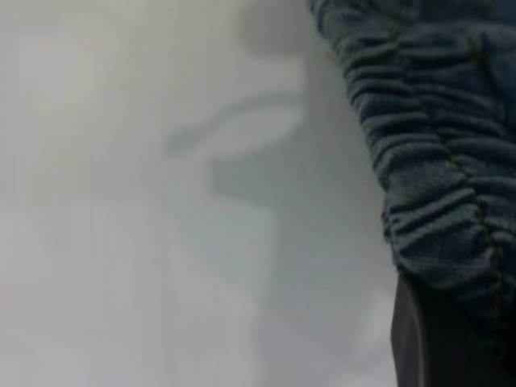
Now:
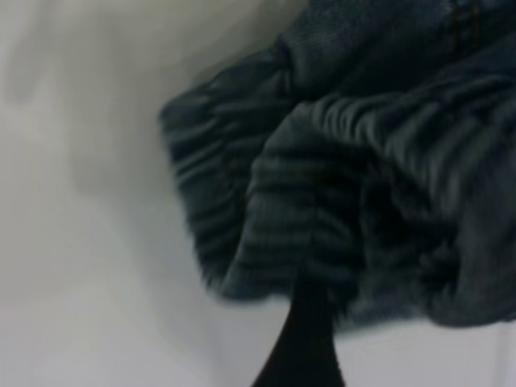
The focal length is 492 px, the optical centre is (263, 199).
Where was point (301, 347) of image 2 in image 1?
on the gripper
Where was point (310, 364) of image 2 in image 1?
on the gripper
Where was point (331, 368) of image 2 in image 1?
on the gripper
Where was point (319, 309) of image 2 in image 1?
on the gripper
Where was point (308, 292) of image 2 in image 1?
on the gripper
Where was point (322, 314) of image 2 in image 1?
on the gripper
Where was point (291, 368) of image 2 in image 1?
on the gripper
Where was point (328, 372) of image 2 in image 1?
on the gripper
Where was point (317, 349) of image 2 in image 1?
on the gripper
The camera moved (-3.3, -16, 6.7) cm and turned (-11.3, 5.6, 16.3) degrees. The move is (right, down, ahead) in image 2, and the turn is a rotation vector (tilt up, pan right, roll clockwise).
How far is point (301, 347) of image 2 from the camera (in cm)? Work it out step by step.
Same point in image 1: it moves with the camera, so can't triangulate
Depth: about 9.1 cm
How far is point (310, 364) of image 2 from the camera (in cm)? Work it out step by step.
Same point in image 1: it moves with the camera, so can't triangulate
Depth: about 8.6 cm
